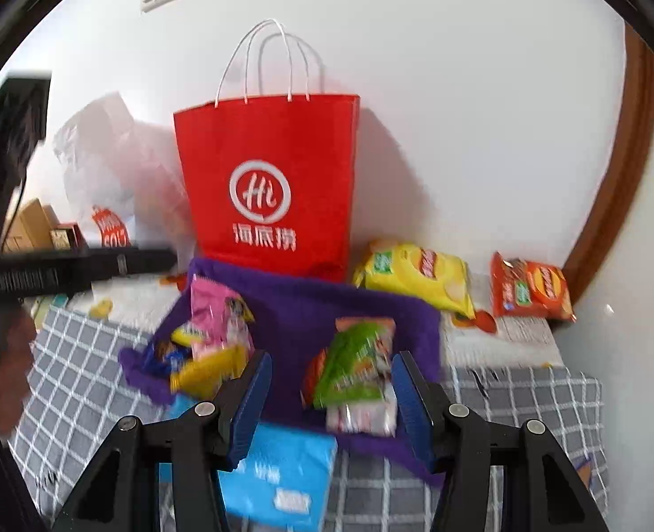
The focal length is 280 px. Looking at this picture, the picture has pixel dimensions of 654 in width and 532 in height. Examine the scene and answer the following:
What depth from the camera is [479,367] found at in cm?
30.3

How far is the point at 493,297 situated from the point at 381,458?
12.82 inches

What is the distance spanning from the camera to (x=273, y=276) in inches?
15.16

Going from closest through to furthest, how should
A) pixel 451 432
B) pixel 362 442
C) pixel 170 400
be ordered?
pixel 451 432 < pixel 362 442 < pixel 170 400

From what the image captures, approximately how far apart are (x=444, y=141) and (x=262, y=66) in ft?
0.92

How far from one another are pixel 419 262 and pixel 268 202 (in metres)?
0.24

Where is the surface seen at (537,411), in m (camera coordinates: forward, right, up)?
(0.239, 0.274, -0.183)

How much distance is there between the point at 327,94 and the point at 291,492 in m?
0.44

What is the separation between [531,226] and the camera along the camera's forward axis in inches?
15.43

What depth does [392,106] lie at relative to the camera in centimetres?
32.7

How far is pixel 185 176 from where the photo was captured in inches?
12.88

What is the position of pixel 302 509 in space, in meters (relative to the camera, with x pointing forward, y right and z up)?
(0.143, -0.019, -0.178)

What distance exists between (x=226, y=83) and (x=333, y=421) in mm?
462

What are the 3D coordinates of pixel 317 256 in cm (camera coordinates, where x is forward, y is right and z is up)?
(37.0, -1.3, 1.3)

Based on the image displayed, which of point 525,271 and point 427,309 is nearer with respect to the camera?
point 427,309

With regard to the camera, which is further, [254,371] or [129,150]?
[129,150]

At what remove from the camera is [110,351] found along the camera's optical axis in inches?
11.37

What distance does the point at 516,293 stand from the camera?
1.236ft

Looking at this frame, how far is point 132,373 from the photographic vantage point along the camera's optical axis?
238 mm

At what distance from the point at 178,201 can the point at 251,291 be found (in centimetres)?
19.4

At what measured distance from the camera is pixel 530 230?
397 millimetres

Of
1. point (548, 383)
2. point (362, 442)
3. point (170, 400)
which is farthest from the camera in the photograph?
point (548, 383)

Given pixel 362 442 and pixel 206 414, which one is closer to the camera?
pixel 206 414
